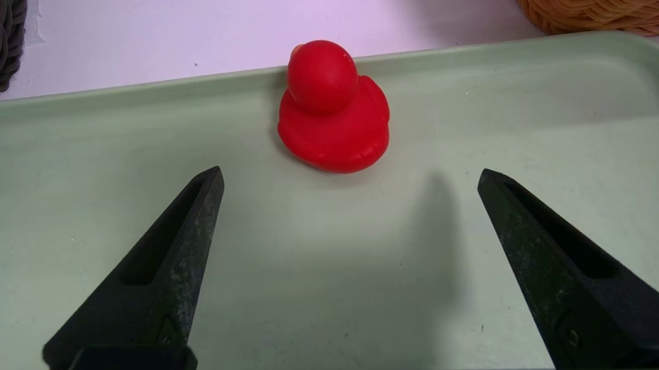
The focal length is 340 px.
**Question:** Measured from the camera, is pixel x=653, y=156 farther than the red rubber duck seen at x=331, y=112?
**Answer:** yes

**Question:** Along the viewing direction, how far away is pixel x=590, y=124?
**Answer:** 0.163 m

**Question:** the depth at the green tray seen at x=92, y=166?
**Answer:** 0.157 m

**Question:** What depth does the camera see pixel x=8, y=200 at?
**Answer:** 0.152 m

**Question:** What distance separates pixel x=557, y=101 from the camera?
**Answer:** 0.166 m

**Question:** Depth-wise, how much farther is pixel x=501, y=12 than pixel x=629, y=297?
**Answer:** 0.114 m

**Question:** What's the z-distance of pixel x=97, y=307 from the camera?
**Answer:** 0.068 m

